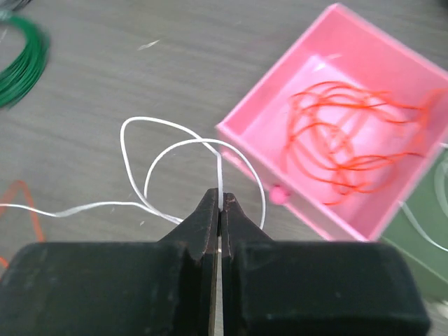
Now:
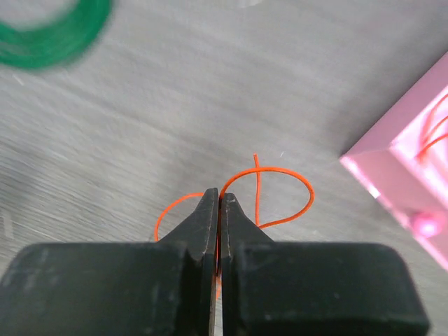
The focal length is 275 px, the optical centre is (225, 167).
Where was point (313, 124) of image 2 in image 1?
[198, 129]
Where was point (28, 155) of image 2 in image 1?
out of view
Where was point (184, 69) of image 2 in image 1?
[97, 100]
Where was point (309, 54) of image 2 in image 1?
[193, 78]
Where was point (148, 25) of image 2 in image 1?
[71, 72]
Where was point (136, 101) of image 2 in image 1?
[60, 126]
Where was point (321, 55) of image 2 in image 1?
[203, 78]
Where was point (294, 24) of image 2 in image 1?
[181, 59]
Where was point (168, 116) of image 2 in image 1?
[84, 135]
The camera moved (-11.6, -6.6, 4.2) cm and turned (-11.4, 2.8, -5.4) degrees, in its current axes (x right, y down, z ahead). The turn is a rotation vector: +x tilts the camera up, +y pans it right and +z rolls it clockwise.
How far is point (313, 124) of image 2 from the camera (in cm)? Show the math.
Same point in image 1: (198, 129)
Lens distortion: small
Corrected for the turn = (198, 129) rotated by (11.4, -2.8, 5.4) degrees = (189, 67)
Disparity in x = 189 − 313 = -124 px
Pixels from centre = 189 − 225 = -36 px
Depth = (focal length × move right − pixels from centre × move ahead) / disparity = (275 × (-11.6) − (-36) × 4.2) / (-124) = (-3190 − (-151.2)) / (-124) = -3038.8 / (-124) = 24.5 cm
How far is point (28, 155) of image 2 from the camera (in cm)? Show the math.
Same point in image 1: out of view, so can't triangulate
Estimated depth ≈ 23.2 cm
